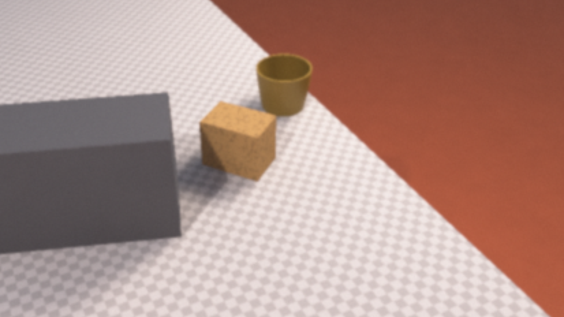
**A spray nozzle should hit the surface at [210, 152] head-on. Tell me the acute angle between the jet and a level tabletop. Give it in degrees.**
Around 0°

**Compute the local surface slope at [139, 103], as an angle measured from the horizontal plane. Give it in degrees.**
Around 0°

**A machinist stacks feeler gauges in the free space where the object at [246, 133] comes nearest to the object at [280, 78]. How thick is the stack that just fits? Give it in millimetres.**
Around 62mm

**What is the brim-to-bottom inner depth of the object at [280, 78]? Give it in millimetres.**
Around 39mm

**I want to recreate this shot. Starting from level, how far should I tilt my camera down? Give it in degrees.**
Around 38°

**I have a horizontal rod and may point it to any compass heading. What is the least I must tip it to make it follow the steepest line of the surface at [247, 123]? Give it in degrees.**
Around 0°

